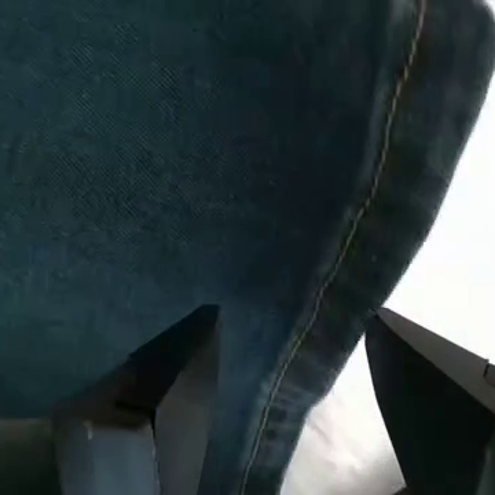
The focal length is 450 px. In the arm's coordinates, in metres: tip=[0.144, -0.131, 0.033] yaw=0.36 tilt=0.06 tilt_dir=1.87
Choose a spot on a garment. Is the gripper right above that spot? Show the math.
Garment: pixel (99, 165)
Going straight down, the gripper lands at: (282, 284)
Offset right in the picture ≈ -0.051 m
Offset up in the picture ≈ 0.036 m
Picture right, in the arm's axes = (cos(yaw), sin(yaw)) = (cos(0.36), sin(0.36)) = (0.936, 0.352)
Picture up, in the arm's axes = (-sin(yaw), cos(yaw)) = (-0.352, 0.936)
Move = offset right × picture right + offset up × picture up = -0.051 × (0.936, 0.352) + 0.036 × (-0.352, 0.936) = (-0.060, 0.016) m
Goal = tip + move = (0.144, -0.131) + (-0.060, 0.016) = (0.084, -0.115) m
Length of the move = √((-0.060)² + 0.016²) = 0.062 m
Lined up (within 0.02 m)? 0.062 ≥ 0.02, so no
